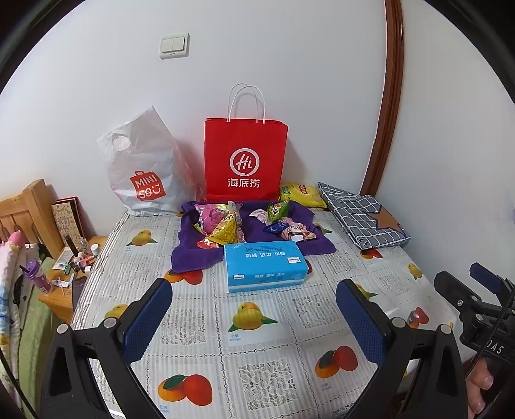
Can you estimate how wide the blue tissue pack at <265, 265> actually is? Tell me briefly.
About 0.094 m, judging by the image.
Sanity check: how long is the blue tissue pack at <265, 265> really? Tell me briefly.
close to 0.151 m
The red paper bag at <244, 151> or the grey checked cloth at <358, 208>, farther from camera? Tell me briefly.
The grey checked cloth.
